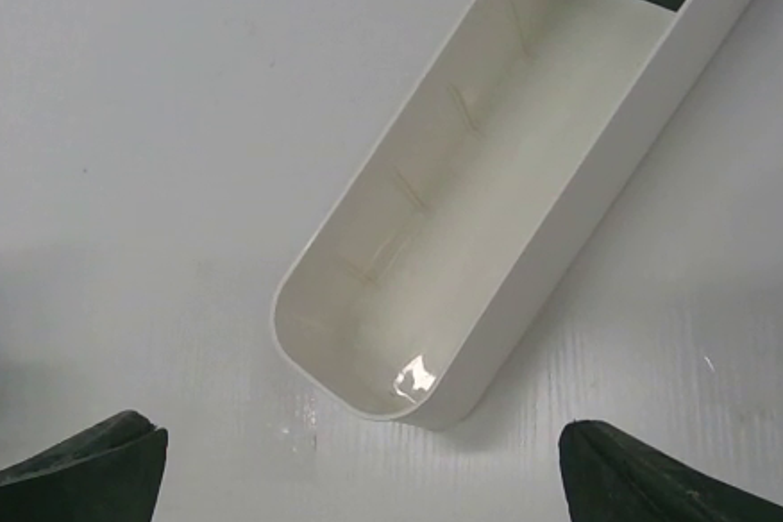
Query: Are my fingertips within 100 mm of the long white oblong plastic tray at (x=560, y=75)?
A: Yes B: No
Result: B
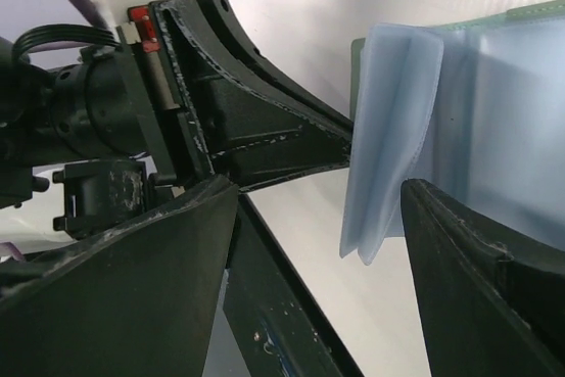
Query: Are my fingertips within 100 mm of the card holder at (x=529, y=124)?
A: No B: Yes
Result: B
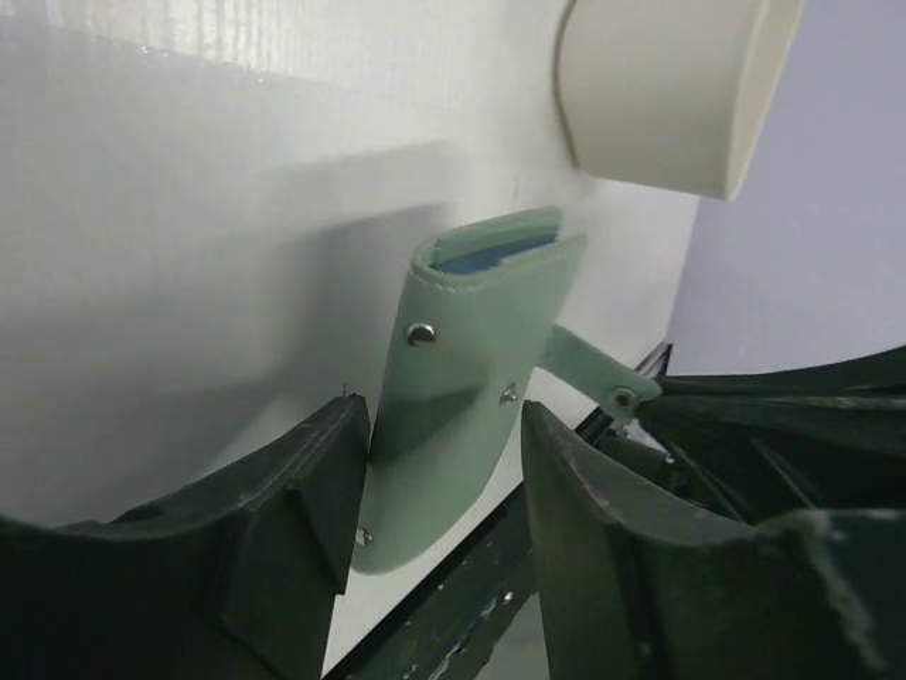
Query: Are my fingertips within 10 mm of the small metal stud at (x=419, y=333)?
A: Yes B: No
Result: B
